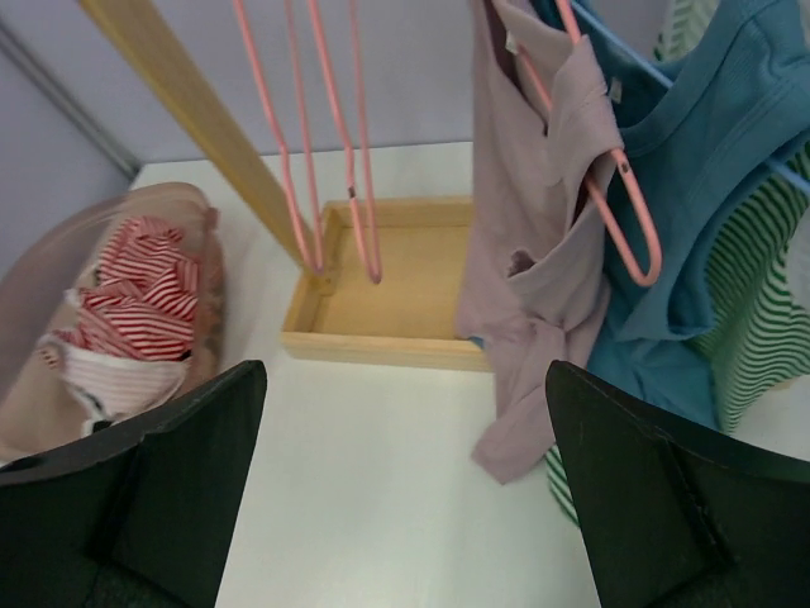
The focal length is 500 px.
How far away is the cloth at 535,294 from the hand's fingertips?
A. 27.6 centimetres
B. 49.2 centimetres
A. 27.6 centimetres
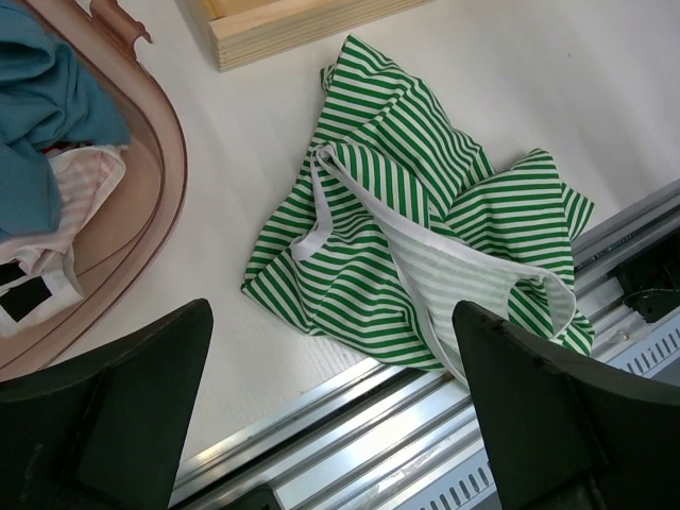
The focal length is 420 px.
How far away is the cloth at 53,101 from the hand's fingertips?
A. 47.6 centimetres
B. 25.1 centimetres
B. 25.1 centimetres
